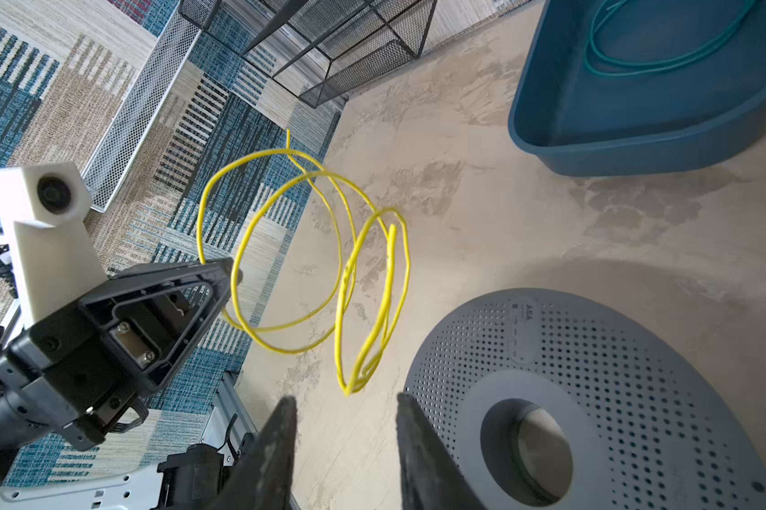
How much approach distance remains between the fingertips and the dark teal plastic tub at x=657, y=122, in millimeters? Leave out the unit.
211
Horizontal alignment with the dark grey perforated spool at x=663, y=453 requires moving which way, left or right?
right
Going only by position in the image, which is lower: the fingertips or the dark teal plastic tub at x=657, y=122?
the fingertips
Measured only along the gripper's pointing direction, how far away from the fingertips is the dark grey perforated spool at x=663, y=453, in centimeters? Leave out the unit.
2.8
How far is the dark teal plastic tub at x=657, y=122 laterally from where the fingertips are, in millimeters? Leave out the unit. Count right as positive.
+268
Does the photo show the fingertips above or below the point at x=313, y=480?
above
